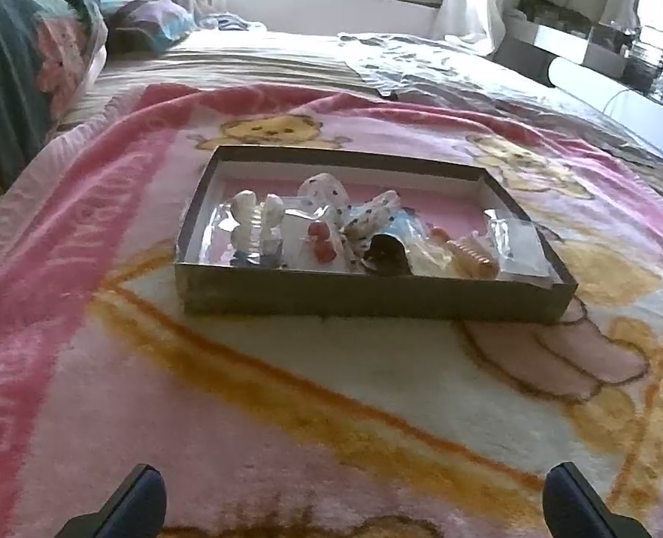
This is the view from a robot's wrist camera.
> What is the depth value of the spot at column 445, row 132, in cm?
71.2 centimeters
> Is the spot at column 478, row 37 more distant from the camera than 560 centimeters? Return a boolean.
false
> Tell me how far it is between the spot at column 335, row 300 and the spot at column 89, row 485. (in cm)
19.4 centimeters
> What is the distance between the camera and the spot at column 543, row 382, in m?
0.290 meters
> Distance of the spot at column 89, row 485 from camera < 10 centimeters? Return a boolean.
false
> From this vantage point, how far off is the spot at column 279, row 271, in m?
0.295 meters
